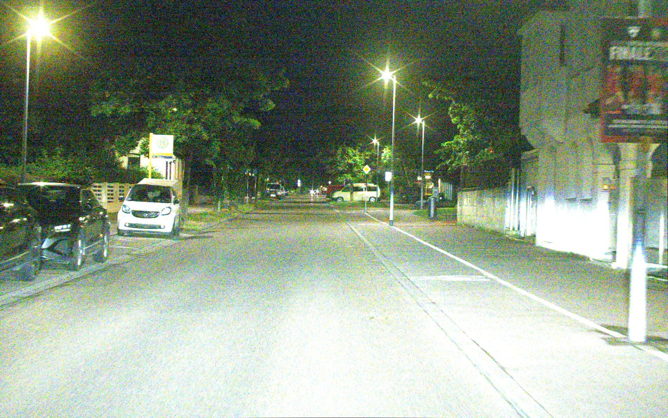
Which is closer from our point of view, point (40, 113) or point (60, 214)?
point (60, 214)

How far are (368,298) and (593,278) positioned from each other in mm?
5016

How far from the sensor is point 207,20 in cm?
4396

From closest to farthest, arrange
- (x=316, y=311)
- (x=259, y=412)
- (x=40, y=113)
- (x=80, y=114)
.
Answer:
1. (x=259, y=412)
2. (x=316, y=311)
3. (x=40, y=113)
4. (x=80, y=114)

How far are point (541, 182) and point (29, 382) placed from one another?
89.5 ft

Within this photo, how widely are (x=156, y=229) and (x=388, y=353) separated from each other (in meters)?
24.3

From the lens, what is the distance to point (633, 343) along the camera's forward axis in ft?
36.8

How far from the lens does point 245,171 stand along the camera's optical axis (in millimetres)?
71442

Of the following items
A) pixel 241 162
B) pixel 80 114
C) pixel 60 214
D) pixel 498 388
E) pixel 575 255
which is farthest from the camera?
pixel 241 162

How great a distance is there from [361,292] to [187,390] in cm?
858

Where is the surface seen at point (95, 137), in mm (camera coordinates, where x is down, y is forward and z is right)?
(-2731, 48832, -9678)

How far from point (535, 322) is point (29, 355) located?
223 inches

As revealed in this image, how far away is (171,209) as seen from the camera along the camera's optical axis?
34711mm

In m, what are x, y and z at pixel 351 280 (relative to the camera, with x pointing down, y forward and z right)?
(1.22, 19.39, 0.33)

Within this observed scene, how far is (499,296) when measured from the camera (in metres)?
16.4

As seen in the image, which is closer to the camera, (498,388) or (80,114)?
(498,388)

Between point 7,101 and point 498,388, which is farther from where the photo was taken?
point 7,101

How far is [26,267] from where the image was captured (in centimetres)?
1784

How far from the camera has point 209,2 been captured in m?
45.3

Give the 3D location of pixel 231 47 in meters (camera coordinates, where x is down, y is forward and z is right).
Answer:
(-5.67, 43.38, -3.65)

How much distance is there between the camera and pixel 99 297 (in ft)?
52.1

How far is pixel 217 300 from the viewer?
15583 mm

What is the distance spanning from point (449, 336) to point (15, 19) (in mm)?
42236
